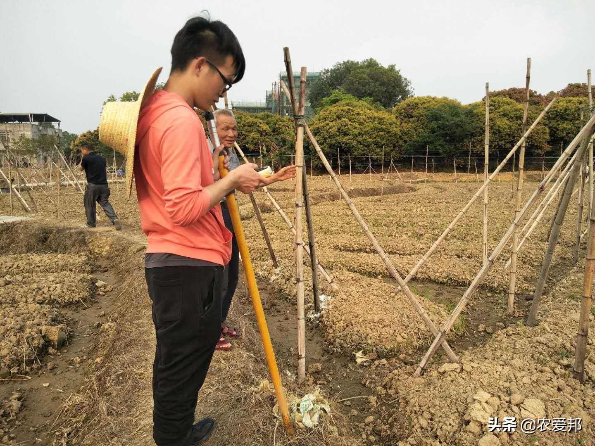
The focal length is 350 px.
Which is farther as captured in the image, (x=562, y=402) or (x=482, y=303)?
(x=482, y=303)

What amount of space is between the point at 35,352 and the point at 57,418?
121cm

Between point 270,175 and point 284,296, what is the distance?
3436mm

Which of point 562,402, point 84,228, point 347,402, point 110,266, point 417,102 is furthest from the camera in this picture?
point 417,102

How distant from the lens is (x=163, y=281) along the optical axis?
1.31m

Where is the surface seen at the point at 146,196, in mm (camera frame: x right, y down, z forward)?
(-589, -104, 1379)

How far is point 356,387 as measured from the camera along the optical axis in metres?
3.06

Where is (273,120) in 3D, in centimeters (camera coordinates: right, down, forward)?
(-152, -656, 2261)

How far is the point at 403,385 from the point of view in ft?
9.23

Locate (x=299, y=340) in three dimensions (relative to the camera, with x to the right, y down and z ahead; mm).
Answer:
(18, 909, 2736)

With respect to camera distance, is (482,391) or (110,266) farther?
(110,266)

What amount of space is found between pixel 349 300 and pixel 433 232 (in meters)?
3.76

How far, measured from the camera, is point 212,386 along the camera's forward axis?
2.54 meters

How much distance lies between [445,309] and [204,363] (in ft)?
10.8

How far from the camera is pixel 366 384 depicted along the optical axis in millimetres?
3051

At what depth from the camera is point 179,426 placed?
4.86 ft

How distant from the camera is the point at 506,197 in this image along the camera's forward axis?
1172 cm

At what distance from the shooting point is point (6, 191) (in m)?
16.7

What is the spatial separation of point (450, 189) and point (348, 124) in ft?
24.9

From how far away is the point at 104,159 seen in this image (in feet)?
26.2

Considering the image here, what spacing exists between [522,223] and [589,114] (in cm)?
424

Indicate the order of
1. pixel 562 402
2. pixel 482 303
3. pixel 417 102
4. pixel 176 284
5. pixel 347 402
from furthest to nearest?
pixel 417 102, pixel 482 303, pixel 347 402, pixel 562 402, pixel 176 284
